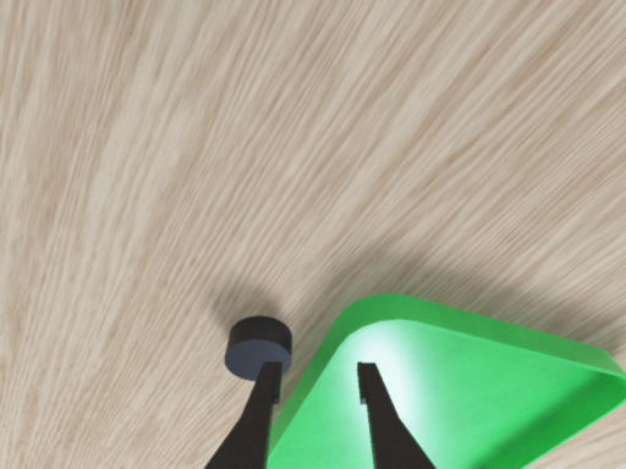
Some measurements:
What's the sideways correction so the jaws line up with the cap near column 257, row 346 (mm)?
35 millimeters to the left
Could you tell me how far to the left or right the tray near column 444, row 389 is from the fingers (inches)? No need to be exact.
4 inches to the right
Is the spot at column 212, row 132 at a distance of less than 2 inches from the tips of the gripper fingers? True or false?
false
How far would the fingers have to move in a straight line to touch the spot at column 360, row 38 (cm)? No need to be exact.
13 centimeters
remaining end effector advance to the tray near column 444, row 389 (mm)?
63 millimeters
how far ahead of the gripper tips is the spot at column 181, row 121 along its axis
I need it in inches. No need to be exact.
2 inches
